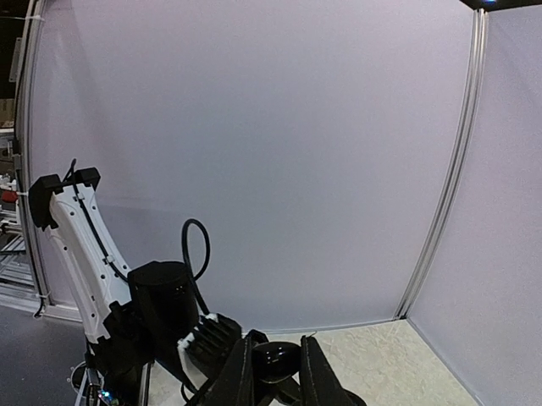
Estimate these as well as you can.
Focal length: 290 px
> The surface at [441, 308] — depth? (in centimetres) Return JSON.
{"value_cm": 67.1}
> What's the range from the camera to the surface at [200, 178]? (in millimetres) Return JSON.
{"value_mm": 554}
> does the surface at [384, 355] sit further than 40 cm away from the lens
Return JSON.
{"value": true}
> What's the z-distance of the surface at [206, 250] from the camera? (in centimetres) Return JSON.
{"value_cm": 60.6}
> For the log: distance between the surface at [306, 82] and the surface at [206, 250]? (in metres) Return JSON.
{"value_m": 0.407}
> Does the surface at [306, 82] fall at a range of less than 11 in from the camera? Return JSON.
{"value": false}
